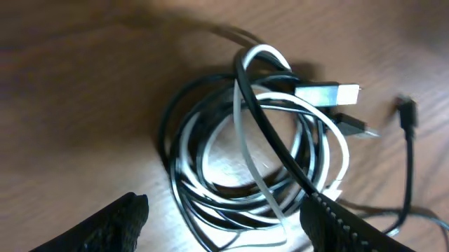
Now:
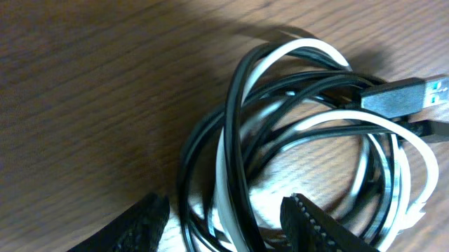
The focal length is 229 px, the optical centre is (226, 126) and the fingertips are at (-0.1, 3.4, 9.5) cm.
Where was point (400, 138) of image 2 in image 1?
[325, 124]
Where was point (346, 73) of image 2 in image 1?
[288, 74]
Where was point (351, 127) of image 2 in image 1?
[289, 107]
